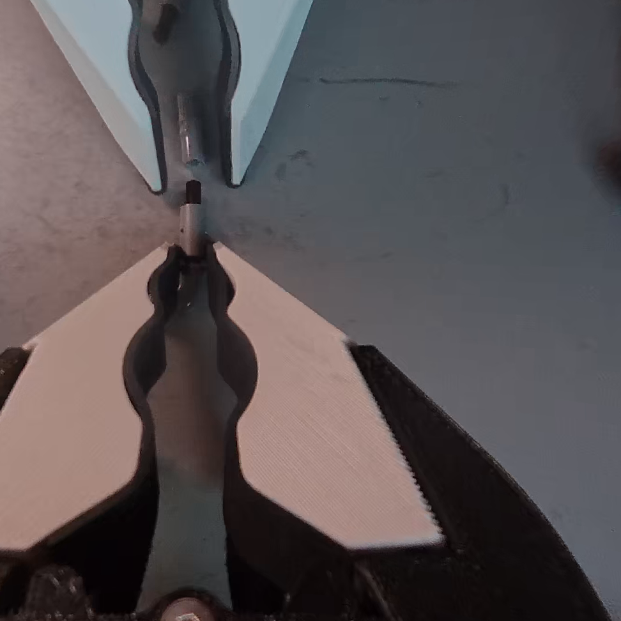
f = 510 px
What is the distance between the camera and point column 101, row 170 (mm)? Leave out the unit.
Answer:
150
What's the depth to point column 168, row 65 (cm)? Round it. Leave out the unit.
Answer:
16
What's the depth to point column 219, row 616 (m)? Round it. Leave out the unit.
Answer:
0.05
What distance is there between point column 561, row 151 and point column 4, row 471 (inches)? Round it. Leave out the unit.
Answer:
7
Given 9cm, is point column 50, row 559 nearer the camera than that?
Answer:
Yes.
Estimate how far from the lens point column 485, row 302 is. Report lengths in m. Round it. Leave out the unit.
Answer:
0.17
